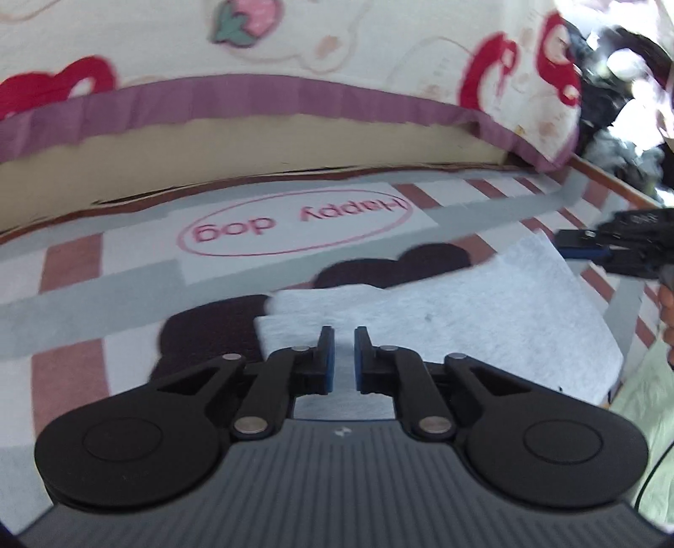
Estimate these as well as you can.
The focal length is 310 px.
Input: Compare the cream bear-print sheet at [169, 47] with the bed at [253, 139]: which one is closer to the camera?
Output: the cream bear-print sheet
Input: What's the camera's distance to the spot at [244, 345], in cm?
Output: I'd estimate 20.1 centimeters.
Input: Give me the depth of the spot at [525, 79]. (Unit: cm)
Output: I'd say 51.3 centimeters.
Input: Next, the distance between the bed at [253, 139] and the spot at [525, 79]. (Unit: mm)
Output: approx 596 millimeters
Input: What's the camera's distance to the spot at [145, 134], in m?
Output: I'd estimate 0.264 meters.
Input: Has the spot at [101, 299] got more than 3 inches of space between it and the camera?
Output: yep
